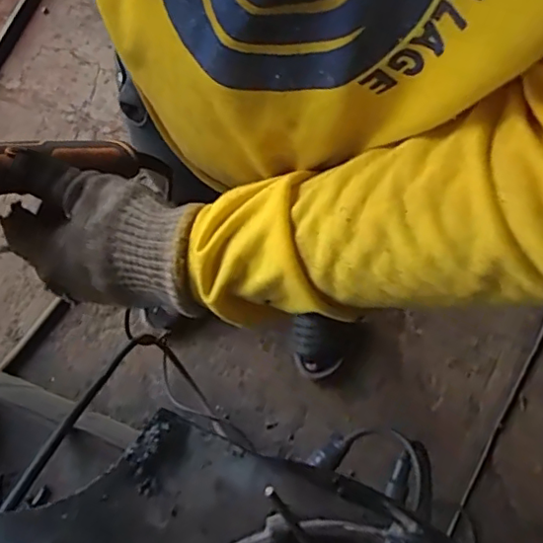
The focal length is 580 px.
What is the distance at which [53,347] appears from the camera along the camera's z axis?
1150mm

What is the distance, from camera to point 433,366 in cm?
127.1

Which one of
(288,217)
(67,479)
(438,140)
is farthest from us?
(67,479)

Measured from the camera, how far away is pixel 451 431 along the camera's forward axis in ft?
4.068

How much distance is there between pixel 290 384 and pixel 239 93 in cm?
100.0

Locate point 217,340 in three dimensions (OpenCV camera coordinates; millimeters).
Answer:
(-114, 135, 1208)

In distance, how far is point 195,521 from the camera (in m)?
0.348

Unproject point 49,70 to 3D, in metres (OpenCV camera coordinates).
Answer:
(-0.520, -0.470, 1.253)

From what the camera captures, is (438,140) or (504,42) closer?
(504,42)

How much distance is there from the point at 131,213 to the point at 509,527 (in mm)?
1152

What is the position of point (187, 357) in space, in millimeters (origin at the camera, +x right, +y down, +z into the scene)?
(-174, 169, 1186)

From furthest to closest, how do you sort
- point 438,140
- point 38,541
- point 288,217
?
point 38,541
point 288,217
point 438,140

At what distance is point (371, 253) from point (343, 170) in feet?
0.144

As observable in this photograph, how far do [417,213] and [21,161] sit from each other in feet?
0.783

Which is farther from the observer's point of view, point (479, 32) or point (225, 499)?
point (225, 499)

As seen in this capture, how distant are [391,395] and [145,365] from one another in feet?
1.622

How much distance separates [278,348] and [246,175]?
91.9 cm

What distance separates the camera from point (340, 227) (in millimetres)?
268

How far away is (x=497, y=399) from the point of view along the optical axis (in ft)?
4.168

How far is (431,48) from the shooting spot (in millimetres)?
222

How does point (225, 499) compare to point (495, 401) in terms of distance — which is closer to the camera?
point (225, 499)

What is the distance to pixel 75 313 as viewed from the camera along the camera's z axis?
45.98 inches

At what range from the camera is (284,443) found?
1189 mm
